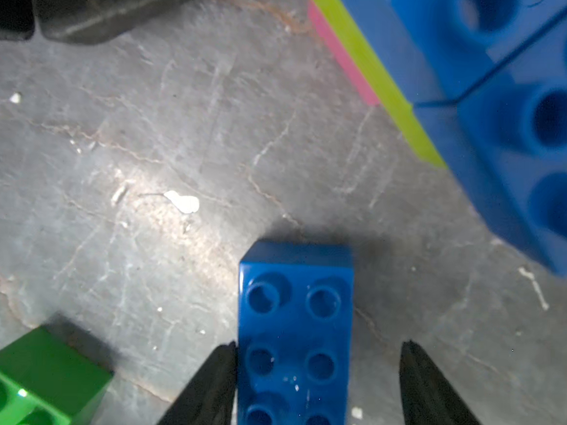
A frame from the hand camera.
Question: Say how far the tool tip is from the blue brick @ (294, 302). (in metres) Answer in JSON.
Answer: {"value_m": 0.023}

